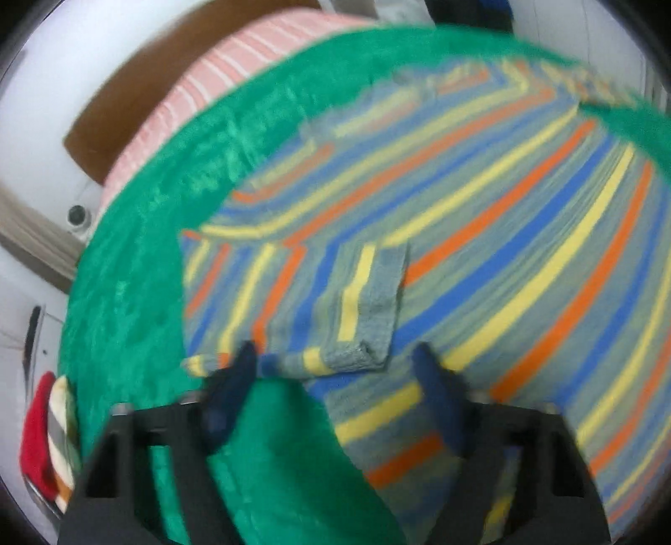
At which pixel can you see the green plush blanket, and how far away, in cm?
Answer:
(138, 260), 30 cm
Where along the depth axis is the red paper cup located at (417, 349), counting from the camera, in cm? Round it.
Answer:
There isn't a red paper cup in this view.
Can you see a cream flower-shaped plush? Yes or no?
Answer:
No
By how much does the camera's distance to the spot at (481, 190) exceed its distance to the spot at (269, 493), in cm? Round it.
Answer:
Approx. 3 cm
